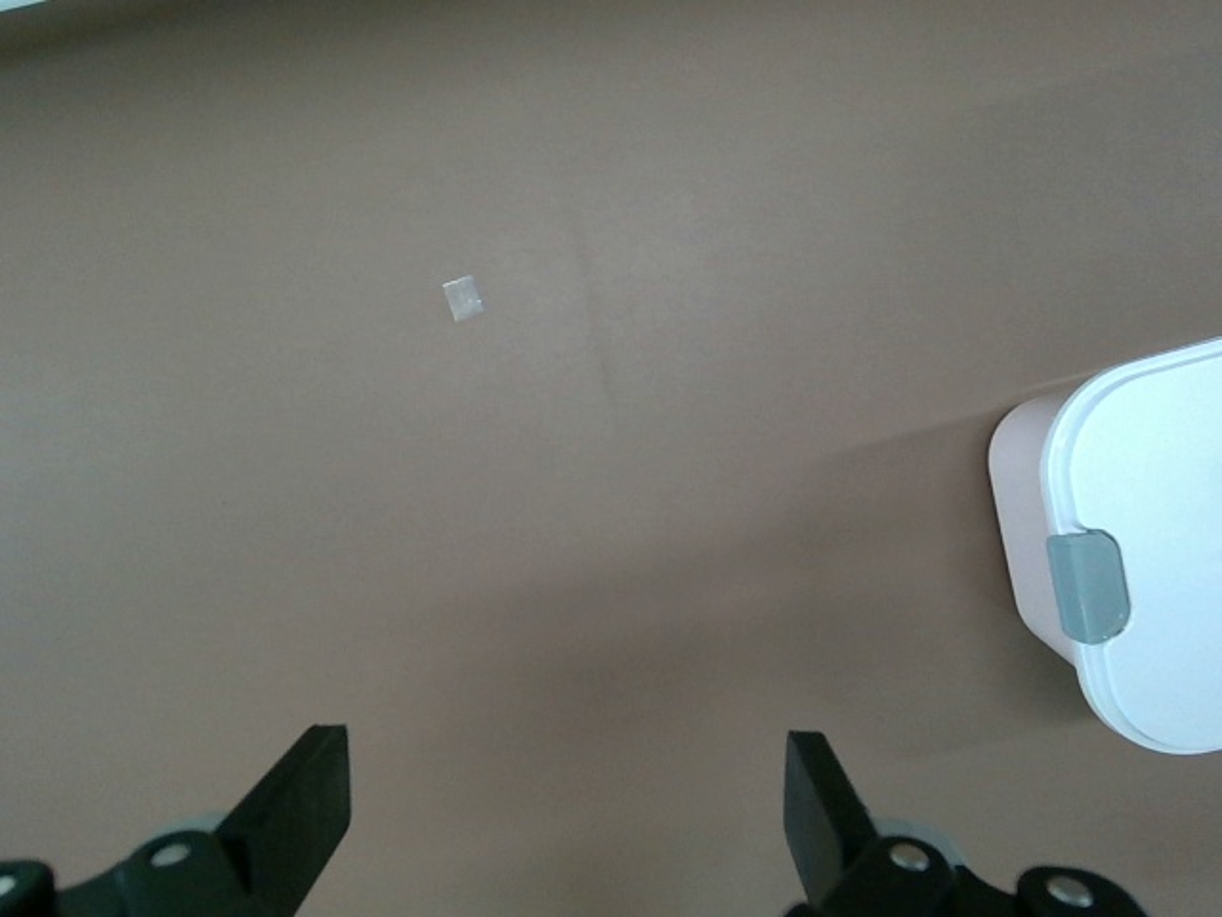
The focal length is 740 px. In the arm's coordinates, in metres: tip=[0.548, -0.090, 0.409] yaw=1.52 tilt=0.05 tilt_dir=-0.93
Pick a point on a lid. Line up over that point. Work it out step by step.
Lid: at (1135, 440)
Spot straight below the gripper: (623, 485)
Error right in the image ~ 0.288 m
Error up in the image ~ 0.043 m
Image right, in the arm's axes = (cos(yaw), sin(yaw)) = (cos(1.52), sin(1.52)) = (0.051, 0.999)
Image up, in the arm's axes = (-sin(yaw), cos(yaw)) = (-0.999, 0.051)
Move = error right * image right + error up * image up = 0.288 * (0.051, 0.999) + 0.043 * (-0.999, 0.051) = (-0.028, 0.290) m
New position = tip + move = (0.548, -0.090) + (-0.028, 0.290) = (0.520, 0.200) m
Distance to move = sqrt((-0.028)**2 + 0.290**2) = 0.291 m
Lined up already (within 0.02 m)? 0.291 >= 0.02, so no
